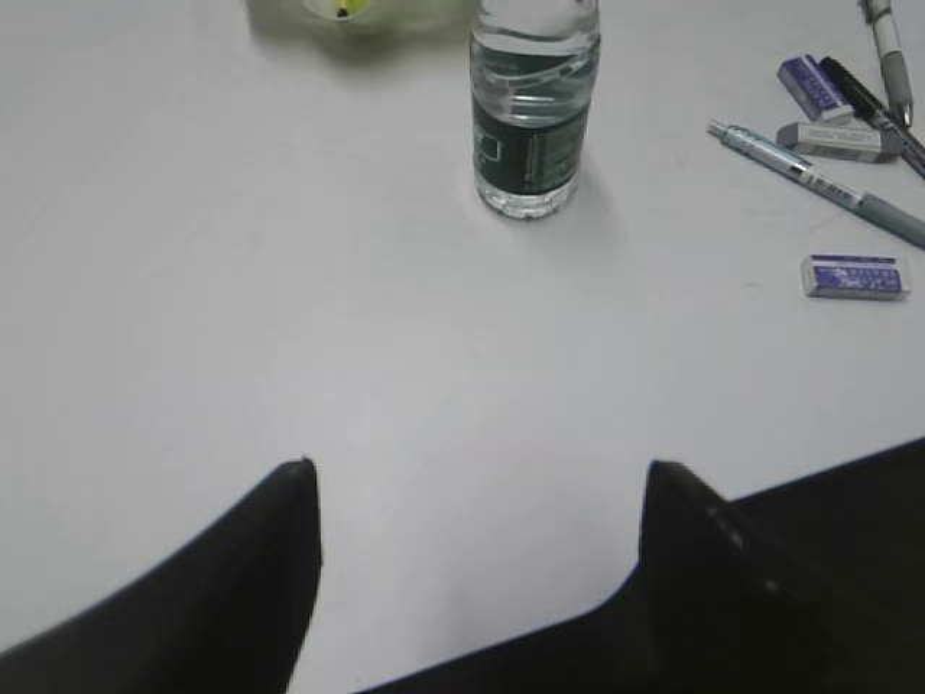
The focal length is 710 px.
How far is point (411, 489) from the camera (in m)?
0.334
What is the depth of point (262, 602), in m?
0.093
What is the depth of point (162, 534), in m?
0.328
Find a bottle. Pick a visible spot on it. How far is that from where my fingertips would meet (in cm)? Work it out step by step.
Where the fingertips would meet: at (476, 506), depth ≈ 12.0 cm
Bottle: at (534, 123), depth ≈ 32.9 cm
Ahead = object depth - fingertip depth = 32.9 - 12.0 = 20.9 cm
Right of the fingertips ≈ 3.1 cm
Down from the fingertips ≈ -12.2 cm
Total distance = sqrt(ahead^2 + right^2 + down^2) = sqrt(20.9^2 + 3.1^2 + (-12.2)^2) = 24.4 cm
